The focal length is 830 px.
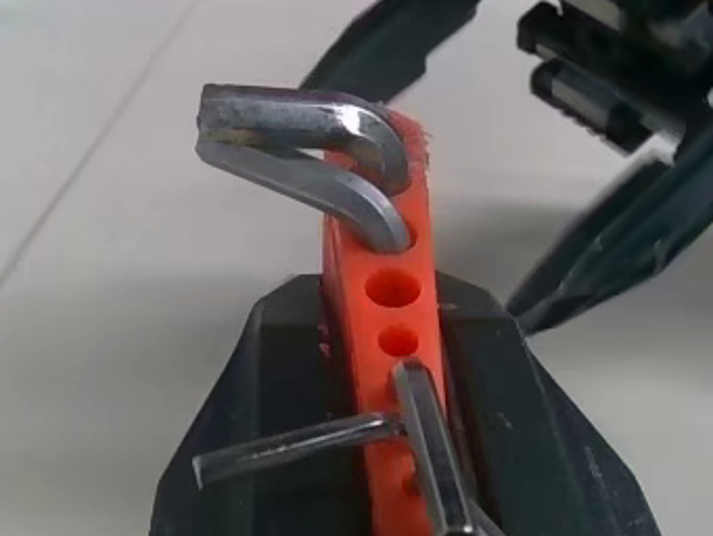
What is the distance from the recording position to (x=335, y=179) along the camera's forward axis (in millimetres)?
71

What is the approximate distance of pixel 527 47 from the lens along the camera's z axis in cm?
22.8

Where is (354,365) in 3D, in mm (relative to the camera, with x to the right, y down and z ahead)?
(0, 8, 69)

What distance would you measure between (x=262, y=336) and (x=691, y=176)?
0.125 meters

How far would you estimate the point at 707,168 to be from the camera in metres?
0.174

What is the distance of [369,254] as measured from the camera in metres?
0.074

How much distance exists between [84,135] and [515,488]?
312mm

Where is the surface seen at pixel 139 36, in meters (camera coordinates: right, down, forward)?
(-0.112, -0.119, 0.414)

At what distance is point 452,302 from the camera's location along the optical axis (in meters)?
0.083

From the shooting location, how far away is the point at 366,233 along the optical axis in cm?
7.3

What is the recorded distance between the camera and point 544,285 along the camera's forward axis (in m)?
0.174

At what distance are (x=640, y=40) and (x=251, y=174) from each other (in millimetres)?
146

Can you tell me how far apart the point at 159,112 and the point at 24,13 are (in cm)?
13.8

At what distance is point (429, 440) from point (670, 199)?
0.126 meters

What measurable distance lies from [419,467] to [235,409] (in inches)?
0.66

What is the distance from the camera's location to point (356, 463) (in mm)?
66

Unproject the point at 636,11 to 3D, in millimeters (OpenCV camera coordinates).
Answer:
(60, -55, 180)

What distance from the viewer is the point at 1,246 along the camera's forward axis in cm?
28.2
